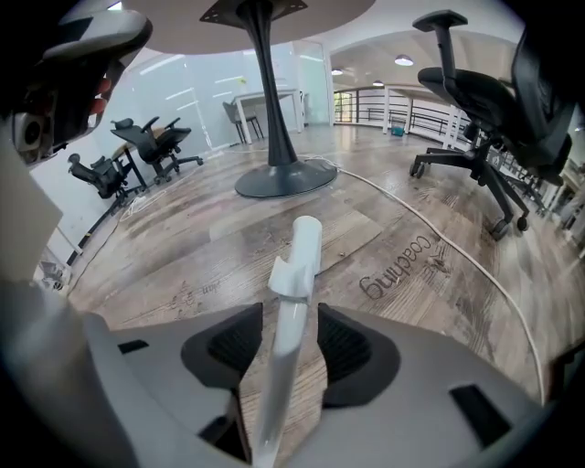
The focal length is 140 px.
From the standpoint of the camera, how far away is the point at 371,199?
1.109 feet

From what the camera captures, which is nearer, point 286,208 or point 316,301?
point 316,301

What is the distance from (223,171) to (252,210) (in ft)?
2.051

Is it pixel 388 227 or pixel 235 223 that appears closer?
pixel 388 227

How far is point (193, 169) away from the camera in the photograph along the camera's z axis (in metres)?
1.131

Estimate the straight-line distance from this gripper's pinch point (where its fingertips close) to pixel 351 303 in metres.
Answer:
0.114

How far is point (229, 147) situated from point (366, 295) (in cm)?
266.2

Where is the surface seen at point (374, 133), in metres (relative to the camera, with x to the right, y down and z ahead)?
(1.078, -1.379, 1.418)

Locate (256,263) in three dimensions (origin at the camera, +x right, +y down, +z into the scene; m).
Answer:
(-0.065, 0.046, 0.239)

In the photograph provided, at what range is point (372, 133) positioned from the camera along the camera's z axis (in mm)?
1418

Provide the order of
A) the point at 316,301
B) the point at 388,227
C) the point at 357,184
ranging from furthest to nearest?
the point at 357,184 > the point at 388,227 > the point at 316,301

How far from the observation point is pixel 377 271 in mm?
198

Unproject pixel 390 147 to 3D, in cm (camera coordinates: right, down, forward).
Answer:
(73.7, -68.1, 80.2)

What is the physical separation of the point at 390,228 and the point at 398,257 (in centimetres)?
7.4

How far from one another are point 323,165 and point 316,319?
0.530m

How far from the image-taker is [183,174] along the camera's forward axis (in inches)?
42.94

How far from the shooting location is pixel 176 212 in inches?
17.66

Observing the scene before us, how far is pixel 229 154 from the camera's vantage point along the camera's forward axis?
1.255 metres

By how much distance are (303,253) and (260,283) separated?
13.8 cm

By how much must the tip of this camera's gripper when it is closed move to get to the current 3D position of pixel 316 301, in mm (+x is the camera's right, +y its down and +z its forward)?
(40, 35, 75)

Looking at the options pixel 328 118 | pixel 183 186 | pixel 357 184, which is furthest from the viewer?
pixel 328 118

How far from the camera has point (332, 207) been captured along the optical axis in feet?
1.096

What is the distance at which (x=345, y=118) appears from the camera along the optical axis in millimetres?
2913

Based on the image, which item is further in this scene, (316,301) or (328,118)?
(328,118)

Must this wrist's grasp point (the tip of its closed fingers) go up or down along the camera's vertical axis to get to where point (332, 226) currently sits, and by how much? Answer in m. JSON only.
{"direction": "up", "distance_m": 0.078}

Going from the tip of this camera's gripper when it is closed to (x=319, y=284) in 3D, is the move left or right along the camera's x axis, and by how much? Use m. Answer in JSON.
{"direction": "right", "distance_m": 0.047}

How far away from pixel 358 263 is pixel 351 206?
0.564 feet
